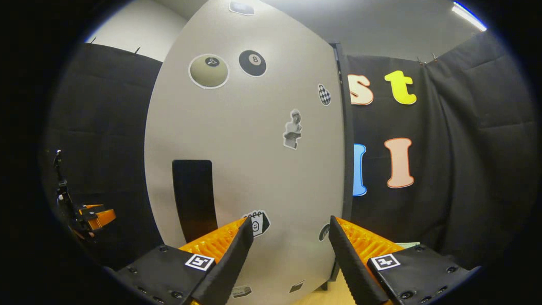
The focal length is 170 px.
What distance is the door near [249, 167] from the camera at? Round it. Tell me briefly. Answer: Roughly 7 inches.
Can you measure the spot at pixel [269, 195] to the door near [249, 167]? Round it. Answer in a sentence. Answer: They're about 2 inches apart.
Depth estimate for the spot at pixel [215, 257], please. Round it. Tell me briefly. Answer: Close to 3 inches.
Estimate the camera's range to the spot at pixel [269, 195]. Round it. Tell me briefly. Answer: Looks like 7 inches.
